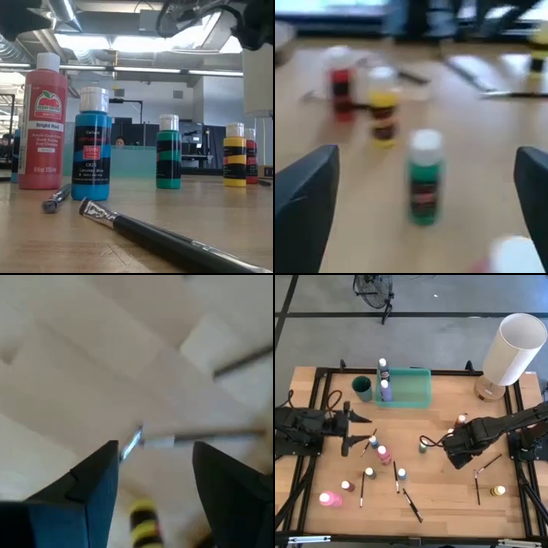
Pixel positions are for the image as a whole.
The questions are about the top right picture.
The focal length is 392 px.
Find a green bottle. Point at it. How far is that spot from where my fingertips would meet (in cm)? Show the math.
Where the fingertips would meet: at (425, 162), depth: about 11.0 cm
Green bottle: at (424, 179), depth: about 35.4 cm
Forward = object depth - fingertip depth = 35.4 - 11.0 = 24.4 cm
Right of the fingertips: about 2.1 cm
Down from the fingertips: about 5.8 cm
Total distance = sqrt(forward^2 + right^2 + down^2) = sqrt(24.4^2 + 2.1^2 + 5.8^2) = 25.2 cm
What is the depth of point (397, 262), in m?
0.354
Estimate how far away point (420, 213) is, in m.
0.379
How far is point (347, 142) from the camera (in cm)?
49.6
